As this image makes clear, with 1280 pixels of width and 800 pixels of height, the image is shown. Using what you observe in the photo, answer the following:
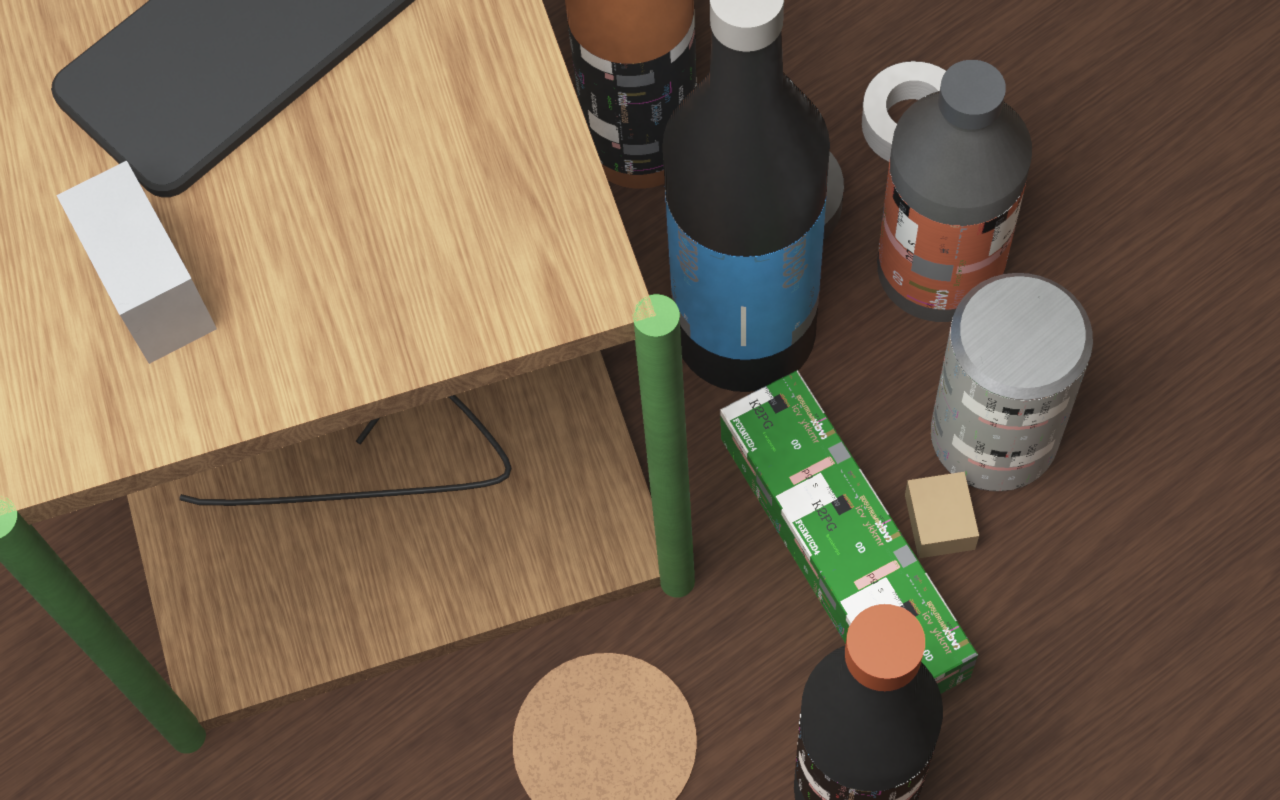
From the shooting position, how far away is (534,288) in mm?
800

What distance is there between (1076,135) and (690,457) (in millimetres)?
287

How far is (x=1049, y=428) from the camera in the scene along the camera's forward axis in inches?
39.82

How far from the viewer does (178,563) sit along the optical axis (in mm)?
1066

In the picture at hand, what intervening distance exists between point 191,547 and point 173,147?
304mm

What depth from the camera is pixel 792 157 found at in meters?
0.925

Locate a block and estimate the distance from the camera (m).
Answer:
(941, 515), 1.053 m

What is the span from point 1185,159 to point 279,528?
20.80 inches

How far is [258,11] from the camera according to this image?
33.39 inches

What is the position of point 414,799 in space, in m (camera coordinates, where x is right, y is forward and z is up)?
(-0.110, 1.025, -0.195)

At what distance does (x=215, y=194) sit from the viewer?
2.701 feet

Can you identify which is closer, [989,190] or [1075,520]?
[989,190]

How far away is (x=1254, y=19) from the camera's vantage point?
3.902ft

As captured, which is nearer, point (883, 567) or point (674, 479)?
point (674, 479)

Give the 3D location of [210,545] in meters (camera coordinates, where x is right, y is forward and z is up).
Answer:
(-0.218, 1.069, -0.074)

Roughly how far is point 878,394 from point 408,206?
14.39 inches

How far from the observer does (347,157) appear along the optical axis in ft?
2.715

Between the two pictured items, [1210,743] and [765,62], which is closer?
[765,62]
